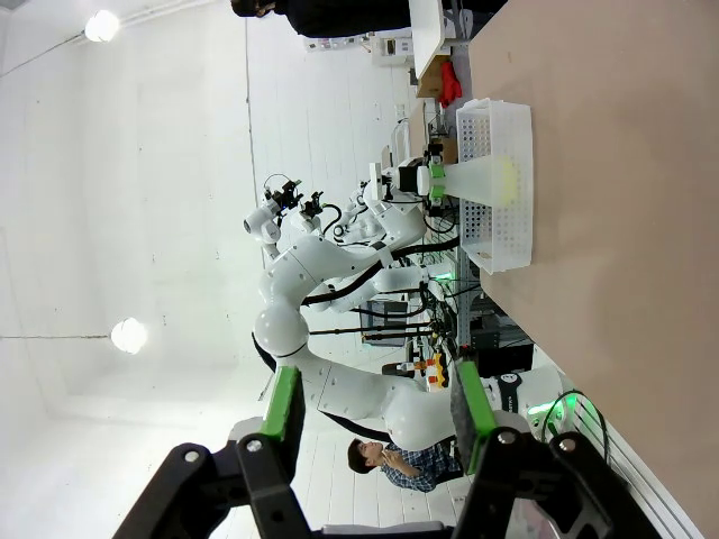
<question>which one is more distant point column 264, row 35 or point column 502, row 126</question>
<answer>point column 264, row 35</answer>
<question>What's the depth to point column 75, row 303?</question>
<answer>14.2 ft</answer>
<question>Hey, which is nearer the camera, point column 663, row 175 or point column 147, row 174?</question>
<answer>point column 663, row 175</answer>
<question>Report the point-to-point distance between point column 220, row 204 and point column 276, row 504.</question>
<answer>15.3 ft</answer>
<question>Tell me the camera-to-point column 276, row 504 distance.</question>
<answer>0.3 ft</answer>
